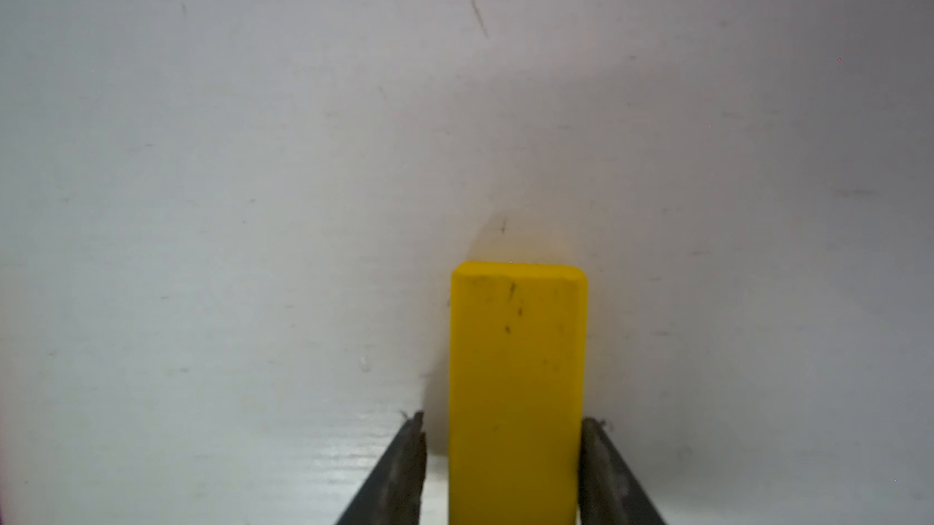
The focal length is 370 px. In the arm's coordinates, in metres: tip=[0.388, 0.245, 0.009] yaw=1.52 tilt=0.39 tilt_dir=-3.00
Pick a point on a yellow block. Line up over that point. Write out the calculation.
Yellow block: at (516, 404)
Spot straight below the gripper: (508, 444)
Gap right in the image: about 0.002 m
Gap up in the image: about 0.016 m
Image right, in the arm's axes = (cos(yaw), sin(yaw)) = (cos(1.52), sin(1.52)) = (0.051, 0.999)
Image up, in the arm's axes = (-sin(yaw), cos(yaw)) = (-0.999, 0.051)
Move = gap right * image right + gap up * image up = 0.002 * (0.051, 0.999) + 0.016 * (-0.999, 0.051) = (-0.016, 0.003) m
New position = tip + move = (0.388, 0.245) + (-0.016, 0.003) = (0.372, 0.248) m
Length of the move = sqrt((-0.016)^2 + 0.003^2) = 0.016 m
Already lined up (within 0.02 m)? 0.016 < 0.02, so yes
